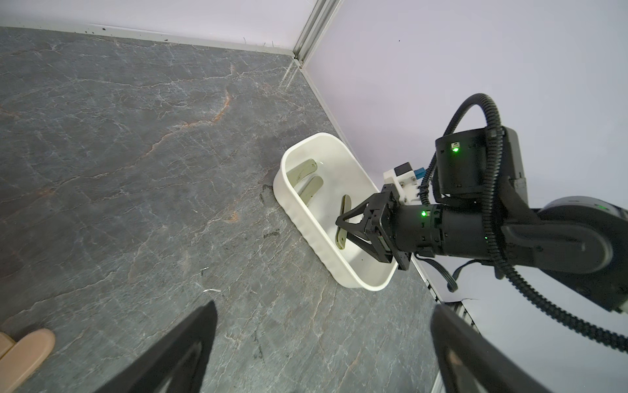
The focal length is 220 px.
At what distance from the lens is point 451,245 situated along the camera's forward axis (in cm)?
21.2

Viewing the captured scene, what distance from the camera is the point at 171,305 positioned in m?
0.239

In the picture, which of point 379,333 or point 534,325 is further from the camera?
point 534,325

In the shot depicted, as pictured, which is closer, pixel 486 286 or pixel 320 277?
pixel 320 277

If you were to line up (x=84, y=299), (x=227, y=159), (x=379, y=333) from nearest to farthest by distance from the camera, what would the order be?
(x=84, y=299), (x=227, y=159), (x=379, y=333)

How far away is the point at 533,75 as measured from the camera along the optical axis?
0.350m

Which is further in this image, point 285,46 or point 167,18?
point 285,46

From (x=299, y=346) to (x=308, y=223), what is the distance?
153 millimetres

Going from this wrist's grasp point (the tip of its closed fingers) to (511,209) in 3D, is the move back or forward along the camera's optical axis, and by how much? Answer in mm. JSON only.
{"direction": "forward", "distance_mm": 82}

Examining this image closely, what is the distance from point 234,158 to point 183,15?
0.868ft

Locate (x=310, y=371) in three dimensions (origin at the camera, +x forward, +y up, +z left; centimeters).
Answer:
(28.8, -21.8, 0.8)

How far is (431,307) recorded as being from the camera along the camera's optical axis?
46.4 cm

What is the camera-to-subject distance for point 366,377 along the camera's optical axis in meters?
0.326

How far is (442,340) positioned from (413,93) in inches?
18.97

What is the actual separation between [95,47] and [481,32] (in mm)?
593

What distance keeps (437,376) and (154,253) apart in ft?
1.633

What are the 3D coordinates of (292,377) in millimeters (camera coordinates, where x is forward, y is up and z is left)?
(274, -214, 30)

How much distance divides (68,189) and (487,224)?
0.410m

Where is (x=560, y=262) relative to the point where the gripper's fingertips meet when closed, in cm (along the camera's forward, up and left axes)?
(5.6, 0.6, -16.8)

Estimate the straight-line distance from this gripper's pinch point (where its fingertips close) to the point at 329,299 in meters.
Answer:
0.270

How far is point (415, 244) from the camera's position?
0.236 metres

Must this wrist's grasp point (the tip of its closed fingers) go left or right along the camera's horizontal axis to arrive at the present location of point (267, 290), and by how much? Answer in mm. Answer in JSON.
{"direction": "left", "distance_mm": 67}

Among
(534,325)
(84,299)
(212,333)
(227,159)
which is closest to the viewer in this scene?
(212,333)

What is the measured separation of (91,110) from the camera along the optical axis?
0.887ft

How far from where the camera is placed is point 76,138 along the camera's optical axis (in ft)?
0.826

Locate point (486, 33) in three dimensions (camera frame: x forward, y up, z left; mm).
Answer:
(370, 252, -286)

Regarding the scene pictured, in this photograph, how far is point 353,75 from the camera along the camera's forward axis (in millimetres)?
537
